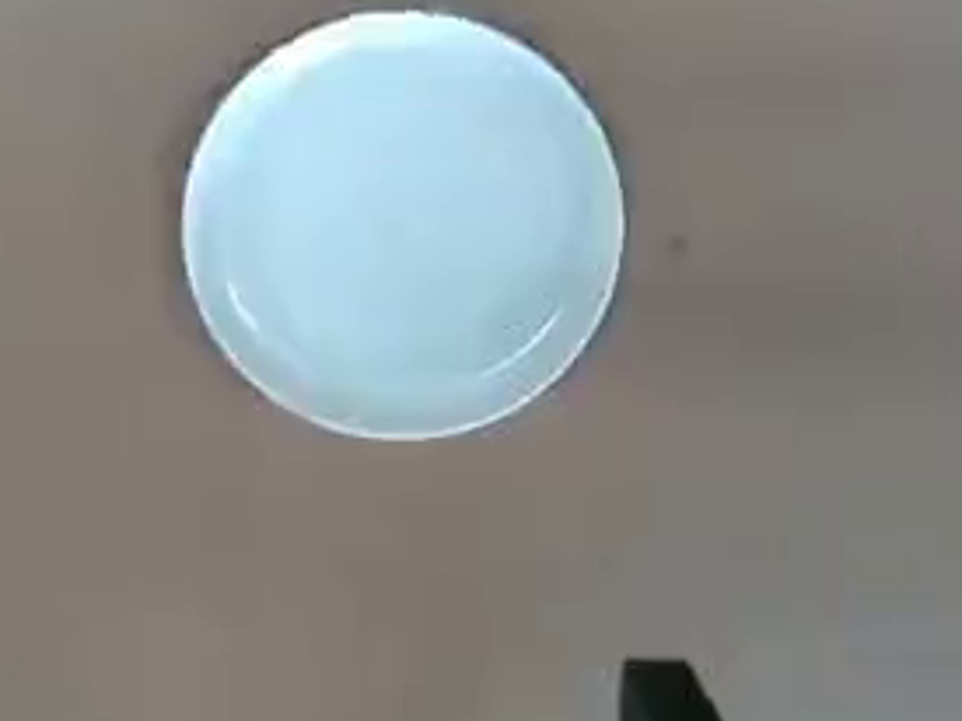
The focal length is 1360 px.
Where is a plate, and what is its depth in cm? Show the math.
Location: (407, 222)
Edges: (183, 225), (624, 225)
Size in the image = 624 − 183 = 441 px
Actual size ≈ 18.6 cm
Distance from the camera = focal length × actual size / size in the image = 1360 × 18.6 / 441 = 57.4 cm
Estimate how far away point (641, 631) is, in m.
0.632
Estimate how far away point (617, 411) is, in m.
0.608
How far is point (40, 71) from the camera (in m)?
0.583
